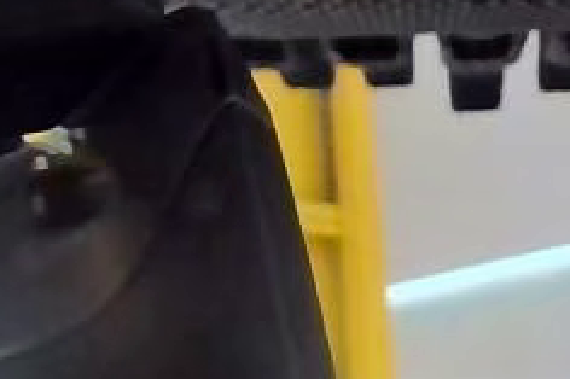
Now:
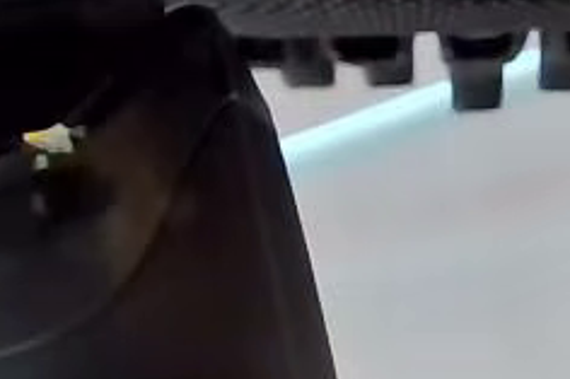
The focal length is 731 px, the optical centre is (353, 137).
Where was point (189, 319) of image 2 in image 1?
on the gripper
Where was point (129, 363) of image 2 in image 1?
on the gripper
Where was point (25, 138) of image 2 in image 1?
on the gripper
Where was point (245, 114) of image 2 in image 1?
on the gripper
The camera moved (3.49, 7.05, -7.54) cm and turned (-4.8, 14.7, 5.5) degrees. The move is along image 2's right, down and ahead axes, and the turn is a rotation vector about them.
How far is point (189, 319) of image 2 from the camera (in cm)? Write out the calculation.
Match in image 1: it moves with the camera, so can't triangulate
Depth by eye ≈ 6.9 cm
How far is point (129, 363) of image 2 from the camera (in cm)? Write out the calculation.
Match in image 1: it moves with the camera, so can't triangulate
Depth by eye ≈ 6.5 cm
